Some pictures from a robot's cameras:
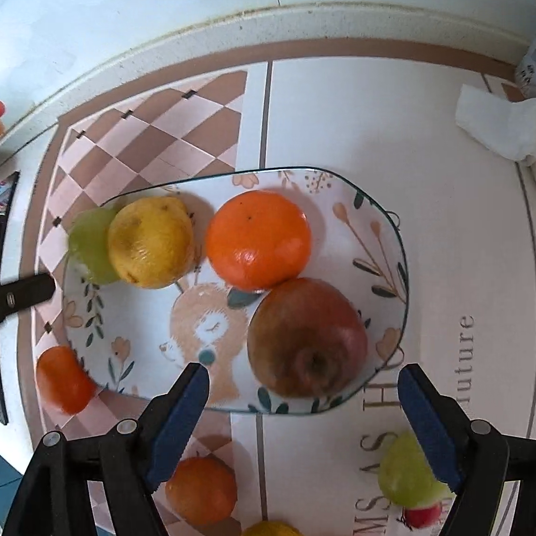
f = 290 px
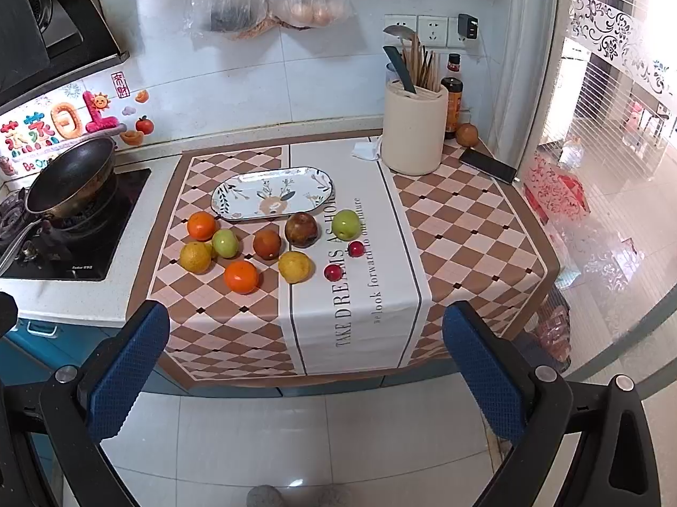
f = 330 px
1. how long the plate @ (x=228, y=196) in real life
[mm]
It comes to about 284 millimeters.
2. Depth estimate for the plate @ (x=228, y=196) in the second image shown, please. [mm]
Depth: 771 millimeters.
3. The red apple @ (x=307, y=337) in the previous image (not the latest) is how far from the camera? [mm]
The depth is 130 millimeters.
